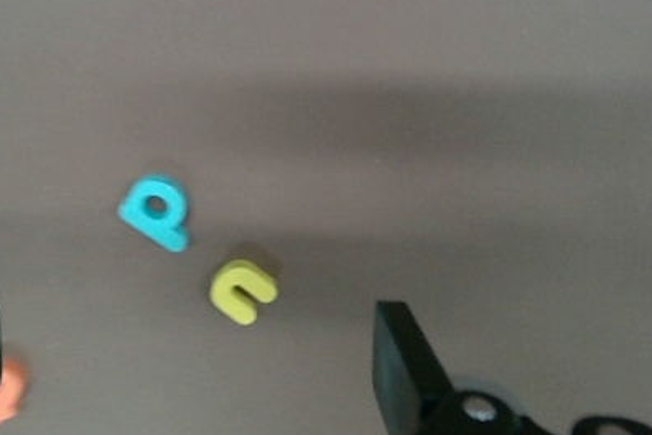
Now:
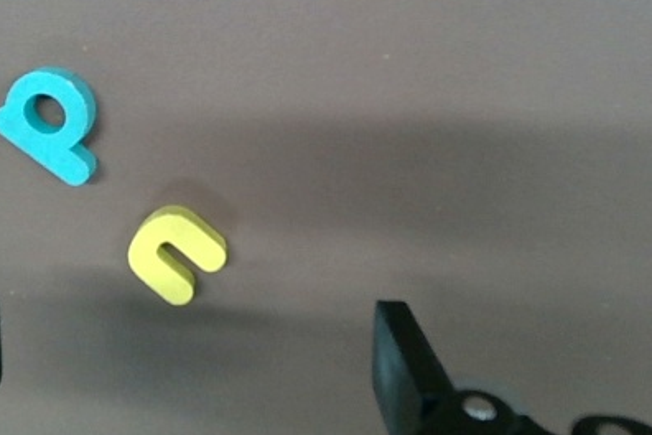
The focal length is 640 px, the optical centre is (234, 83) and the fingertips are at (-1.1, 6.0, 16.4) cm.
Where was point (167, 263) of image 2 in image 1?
[237, 298]
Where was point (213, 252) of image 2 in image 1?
[268, 290]
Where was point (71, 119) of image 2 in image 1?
[172, 209]
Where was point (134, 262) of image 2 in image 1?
[215, 299]
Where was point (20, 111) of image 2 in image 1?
[137, 206]
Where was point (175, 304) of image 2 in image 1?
[243, 324]
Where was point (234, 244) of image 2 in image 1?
[283, 283]
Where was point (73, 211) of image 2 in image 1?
[174, 269]
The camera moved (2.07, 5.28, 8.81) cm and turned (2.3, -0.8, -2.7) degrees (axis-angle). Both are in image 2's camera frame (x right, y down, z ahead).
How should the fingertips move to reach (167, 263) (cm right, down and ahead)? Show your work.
In image 1: (237, 298)
Lens distortion: small
Without the rotation = (237, 298) rotated by (-2.3, 0.8, 2.7) degrees = (235, 327)
Parallax in x = 235 - 167 = 68 px
Pixels from centre = 235 - 234 = 1 px
Depth = (focal length * move right - pixels from centre * move ahead) / parallax = (640 * 2.07 - 1 * 8.81) / 68 = (1324.8 - 8.81) / 68 = 1315.99 / 68 = 19.4 cm
Right of the camera = (x - centre x) * depth / focal length = (167 - 234) * 19.4 / 640 = -2.0 cm
Down from the camera = (y - centre y) * depth / focal length = (263 - 83) * 19.4 / 640 = 5.5 cm
Offset = (right, down, depth) - fingertips = (-2.0, 5.5, 19.4) - (-1.1, 6.0, 16.4) = (-0.9, -0.5, 3.0) cm
Would closing now pinch that exact spot? no
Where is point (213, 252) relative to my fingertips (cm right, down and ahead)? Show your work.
In image 1: (268, 290)
Lens distortion: small
Without the rotation = (268, 290) rotated by (-2.3, 0.8, 2.7) degrees = (267, 321)
Parallax in y = 321 - 252 = 69 px
Pixels from centre = 321 - 83 = 238 px
Depth = (focal length * move down - pixels from centre * move ahead) / parallax = (640 * 5.28 - 238 * 8.81) / 69 = (3379.2 - 2096.78) / 69 = 1282.42 / 69 = 18.6 cm
Right of the camera = (x - centre x) * depth / focal length = (213 - 234) * 18.6 / 640 = -0.6 cm
Down from the camera = (y - centre y) * depth / focal length = (252 - 83) * 18.6 / 640 = 4.9 cm
Offset = (right, down, depth) - fingertips = (-0.6, 4.9, 18.6) - (-1.1, 6.0, 16.4) = (0.5, -1.1, 2.2) cm
Would closing now pinch that exact spot? no
